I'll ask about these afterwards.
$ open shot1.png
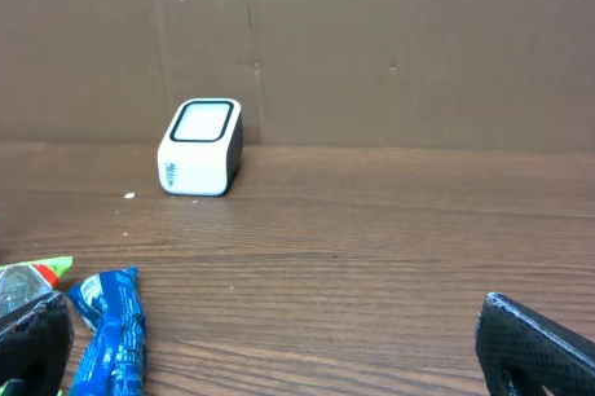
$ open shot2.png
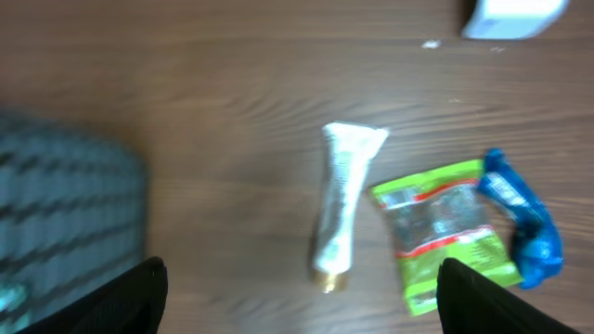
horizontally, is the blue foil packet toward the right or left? Right
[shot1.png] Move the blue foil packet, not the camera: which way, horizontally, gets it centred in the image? Right
